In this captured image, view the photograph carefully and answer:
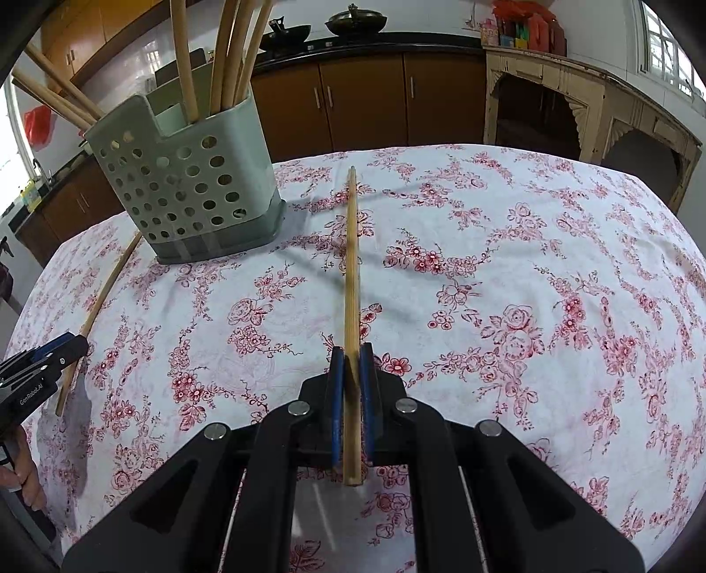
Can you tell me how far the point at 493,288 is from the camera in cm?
14.6

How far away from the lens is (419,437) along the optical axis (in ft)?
0.203

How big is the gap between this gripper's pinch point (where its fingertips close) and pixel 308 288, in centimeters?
5.6

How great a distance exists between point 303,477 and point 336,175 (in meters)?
0.248

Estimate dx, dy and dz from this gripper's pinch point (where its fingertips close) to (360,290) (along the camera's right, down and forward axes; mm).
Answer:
(3, -34, 28)

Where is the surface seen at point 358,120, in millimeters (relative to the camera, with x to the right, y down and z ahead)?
(27, -781, 1112)

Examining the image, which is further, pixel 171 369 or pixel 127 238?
pixel 127 238

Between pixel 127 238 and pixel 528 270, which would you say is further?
pixel 127 238

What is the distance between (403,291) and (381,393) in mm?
79

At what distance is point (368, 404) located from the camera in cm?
7.8

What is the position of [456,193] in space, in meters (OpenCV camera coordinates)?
(0.090, -0.081, 0.215)

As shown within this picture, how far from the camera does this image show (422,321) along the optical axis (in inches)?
5.44

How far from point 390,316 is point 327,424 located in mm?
81

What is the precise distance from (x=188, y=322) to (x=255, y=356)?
62mm

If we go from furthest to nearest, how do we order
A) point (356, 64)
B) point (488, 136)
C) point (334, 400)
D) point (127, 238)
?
point (488, 136)
point (356, 64)
point (127, 238)
point (334, 400)

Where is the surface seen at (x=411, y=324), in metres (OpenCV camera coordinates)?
(0.030, 0.020, 0.138)

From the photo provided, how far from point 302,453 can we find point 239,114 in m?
0.172

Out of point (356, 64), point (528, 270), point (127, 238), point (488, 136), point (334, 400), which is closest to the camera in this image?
point (334, 400)

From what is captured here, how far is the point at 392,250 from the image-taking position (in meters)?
0.176

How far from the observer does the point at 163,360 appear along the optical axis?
0.138 meters

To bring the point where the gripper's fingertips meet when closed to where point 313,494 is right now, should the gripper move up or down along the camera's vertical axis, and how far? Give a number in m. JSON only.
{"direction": "down", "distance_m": 0.050}

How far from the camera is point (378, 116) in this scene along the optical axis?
1.100 meters

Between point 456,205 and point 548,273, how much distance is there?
0.093 meters

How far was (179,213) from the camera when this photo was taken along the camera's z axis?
6.41 inches

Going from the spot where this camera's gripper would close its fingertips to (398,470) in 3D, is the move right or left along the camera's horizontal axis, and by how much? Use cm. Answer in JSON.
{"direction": "right", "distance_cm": 1.8}

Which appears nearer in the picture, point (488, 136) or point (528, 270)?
point (528, 270)

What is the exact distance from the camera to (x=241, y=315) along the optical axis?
15.5 centimetres
